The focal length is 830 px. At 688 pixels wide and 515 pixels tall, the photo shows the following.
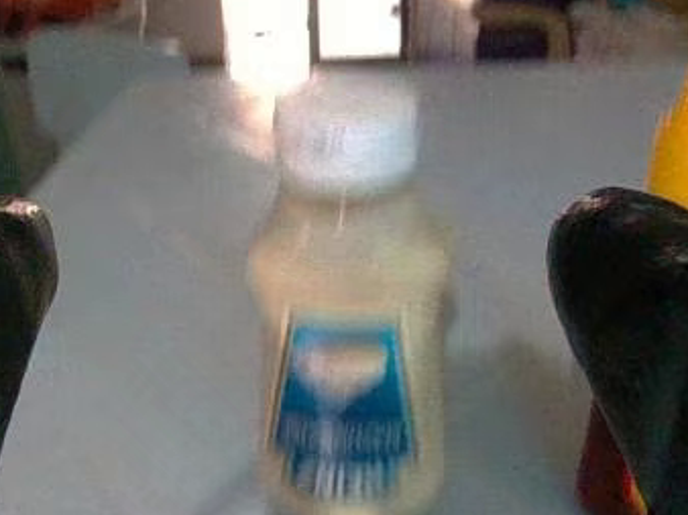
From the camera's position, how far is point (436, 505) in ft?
0.943

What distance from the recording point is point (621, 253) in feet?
0.299

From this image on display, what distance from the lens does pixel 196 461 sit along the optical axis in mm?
304

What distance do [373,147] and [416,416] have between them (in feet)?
0.295

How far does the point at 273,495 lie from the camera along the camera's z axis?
0.932 ft

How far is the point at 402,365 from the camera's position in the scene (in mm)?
251

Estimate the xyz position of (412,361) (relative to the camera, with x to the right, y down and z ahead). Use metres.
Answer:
(0.019, 0.030, 0.252)

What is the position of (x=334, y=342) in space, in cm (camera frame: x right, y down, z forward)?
(-0.3, 2.4, 24.1)

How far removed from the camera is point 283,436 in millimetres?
264

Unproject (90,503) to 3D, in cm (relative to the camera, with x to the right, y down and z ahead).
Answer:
(-8.8, 8.5, 28.5)

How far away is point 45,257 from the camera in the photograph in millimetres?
96

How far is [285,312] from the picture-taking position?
23.9cm

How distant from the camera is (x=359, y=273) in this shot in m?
0.234
